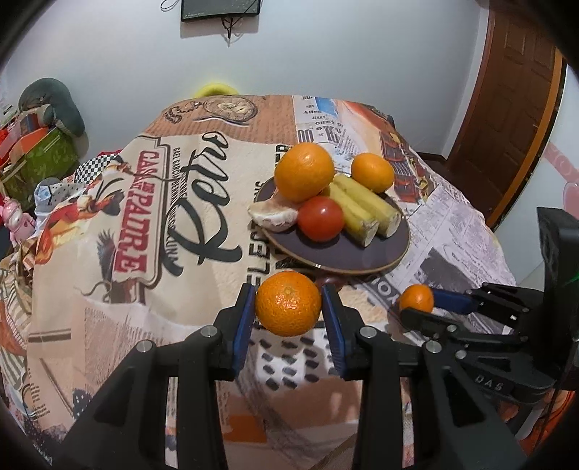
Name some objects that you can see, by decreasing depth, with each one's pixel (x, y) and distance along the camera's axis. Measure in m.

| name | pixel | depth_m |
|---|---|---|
| yellow round object | [213, 89] | 0.967 |
| dark purple plate | [340, 255] | 0.229 |
| yellow-green cut stalk | [359, 223] | 0.225 |
| red tomato | [320, 218] | 0.213 |

